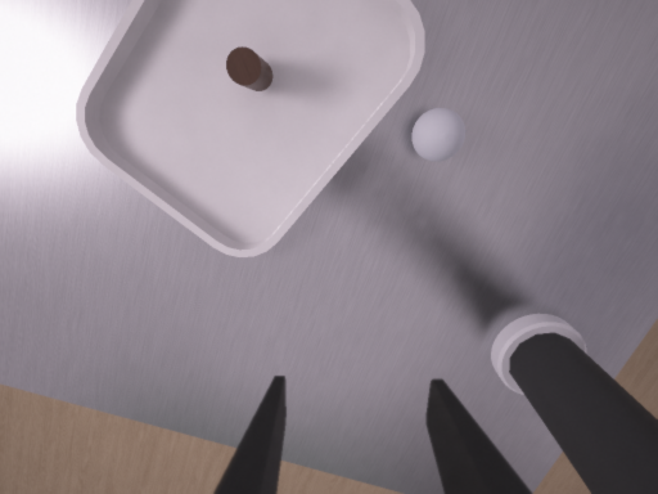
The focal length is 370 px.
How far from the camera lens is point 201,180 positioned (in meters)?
0.341

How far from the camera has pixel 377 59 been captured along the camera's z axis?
1.004ft

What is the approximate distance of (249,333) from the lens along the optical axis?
39.5 centimetres

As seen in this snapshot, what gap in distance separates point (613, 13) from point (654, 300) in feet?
0.900

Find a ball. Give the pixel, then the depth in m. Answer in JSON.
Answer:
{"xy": [438, 134], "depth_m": 0.287}

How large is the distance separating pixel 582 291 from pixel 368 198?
239 millimetres

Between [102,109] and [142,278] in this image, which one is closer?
[102,109]

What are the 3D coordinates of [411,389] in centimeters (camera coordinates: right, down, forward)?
(9.3, 16.0, 41.4)

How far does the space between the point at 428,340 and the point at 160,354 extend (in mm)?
293

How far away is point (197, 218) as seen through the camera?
346mm

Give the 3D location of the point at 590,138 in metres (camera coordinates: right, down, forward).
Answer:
(0.231, -0.096, 0.326)

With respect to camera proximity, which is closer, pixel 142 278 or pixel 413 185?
pixel 413 185

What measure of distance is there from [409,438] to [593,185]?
0.333 meters

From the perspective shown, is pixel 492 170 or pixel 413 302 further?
pixel 413 302

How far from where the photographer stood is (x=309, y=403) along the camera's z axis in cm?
42.3

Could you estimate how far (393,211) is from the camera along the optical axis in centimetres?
35.0

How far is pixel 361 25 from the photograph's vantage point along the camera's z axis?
298 mm

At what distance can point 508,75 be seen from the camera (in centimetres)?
31.1

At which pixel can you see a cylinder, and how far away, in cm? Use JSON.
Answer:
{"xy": [248, 68], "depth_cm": 26.3}

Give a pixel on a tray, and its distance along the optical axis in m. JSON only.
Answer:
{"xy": [235, 133], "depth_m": 0.327}
